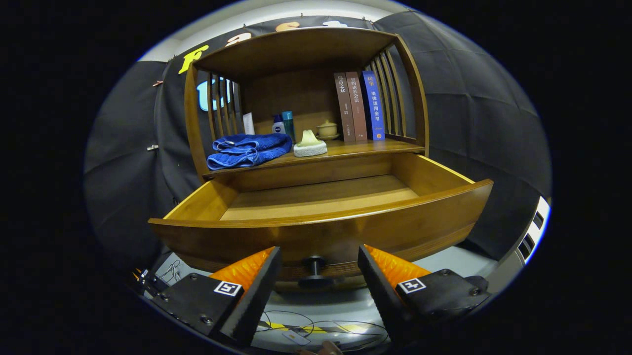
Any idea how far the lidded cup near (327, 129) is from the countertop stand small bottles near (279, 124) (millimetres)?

178 mm

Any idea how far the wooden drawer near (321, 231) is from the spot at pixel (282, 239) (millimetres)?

36 mm

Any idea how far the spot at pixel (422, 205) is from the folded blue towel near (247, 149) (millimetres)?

346 mm

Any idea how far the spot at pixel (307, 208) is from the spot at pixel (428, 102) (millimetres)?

930 mm

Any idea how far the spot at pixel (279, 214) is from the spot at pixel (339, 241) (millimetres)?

222 mm

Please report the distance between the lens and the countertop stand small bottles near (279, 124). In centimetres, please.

54.1 cm

